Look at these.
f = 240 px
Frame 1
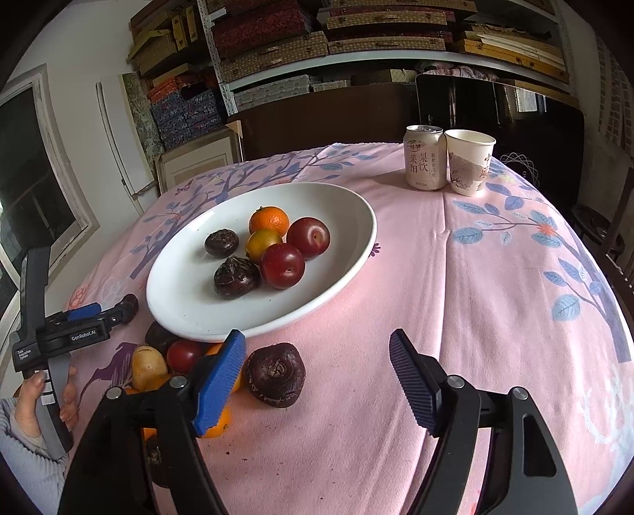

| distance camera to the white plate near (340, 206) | 0.28 meters. |
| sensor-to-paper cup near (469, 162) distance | 0.25 meters. |
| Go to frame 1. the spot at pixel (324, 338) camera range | 0.18 meters. |
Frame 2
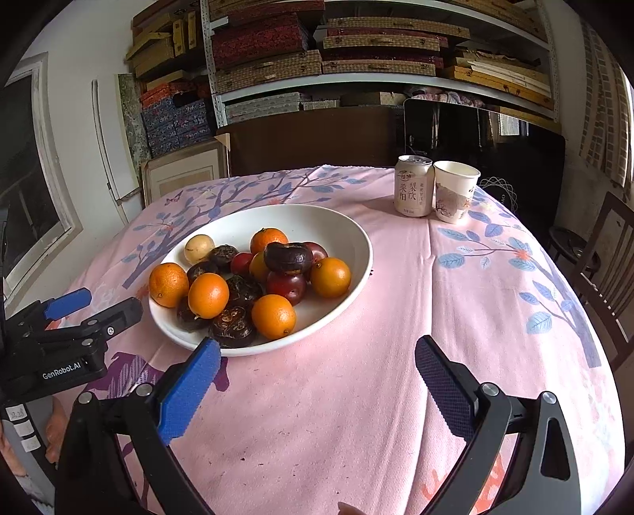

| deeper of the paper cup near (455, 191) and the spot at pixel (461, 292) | The paper cup near (455, 191). |
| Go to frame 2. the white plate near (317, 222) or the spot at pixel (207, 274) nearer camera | The spot at pixel (207, 274). |
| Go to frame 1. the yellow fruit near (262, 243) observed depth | 0.22 meters. |
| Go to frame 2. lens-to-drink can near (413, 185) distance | 0.33 meters. |
